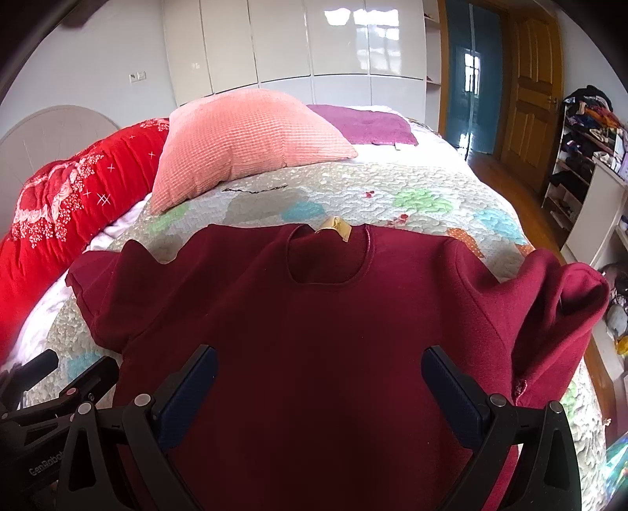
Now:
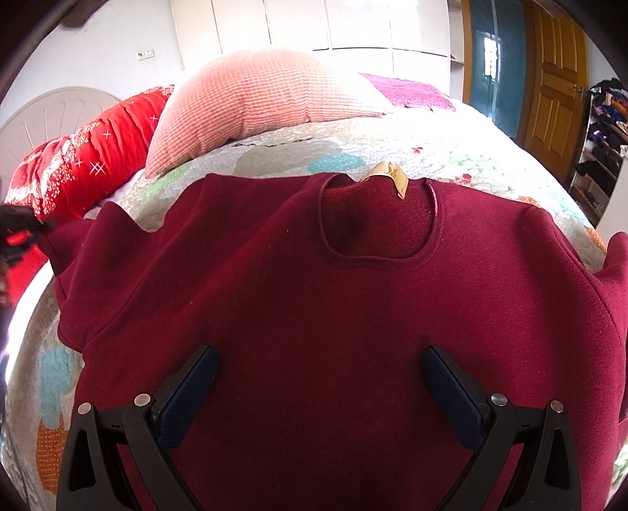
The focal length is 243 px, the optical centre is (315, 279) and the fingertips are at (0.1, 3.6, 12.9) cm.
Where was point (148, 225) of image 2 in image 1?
[160, 257]
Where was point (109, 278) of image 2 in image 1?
[138, 298]
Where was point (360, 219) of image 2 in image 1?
[313, 259]
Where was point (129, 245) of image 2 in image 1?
[151, 274]
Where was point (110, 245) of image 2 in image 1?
[137, 273]
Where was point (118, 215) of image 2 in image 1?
[140, 251]
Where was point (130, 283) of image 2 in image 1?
[157, 302]
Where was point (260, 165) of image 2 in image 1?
[246, 212]
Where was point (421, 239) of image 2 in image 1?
[355, 269]
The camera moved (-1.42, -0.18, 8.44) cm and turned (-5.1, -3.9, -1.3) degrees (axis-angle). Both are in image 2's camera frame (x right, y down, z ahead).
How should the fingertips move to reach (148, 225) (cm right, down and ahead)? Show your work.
Match in image 1: (160, 257)
Lens distortion: too large to triangulate
Estimated depth: about 22.1 cm
Right of the camera: about -18.9 cm
Down from the camera: about -6.1 cm
Offset = (right, down, depth) - fingertips = (-18.9, -6.1, 22.1) - (0.1, 3.6, 12.9) = (-19.0, -9.7, 9.2) cm
Between the fingers? no
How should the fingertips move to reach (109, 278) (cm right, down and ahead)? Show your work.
Match in image 1: (138, 298)
Lens distortion: too large to triangulate
Estimated depth: about 14.0 cm
Right of the camera: about -16.3 cm
Down from the camera: about 0.0 cm
Offset = (right, down, depth) - fingertips = (-16.3, 0.0, 14.0) - (0.1, 3.6, 12.9) = (-16.4, -3.6, 1.1) cm
Between the fingers? no
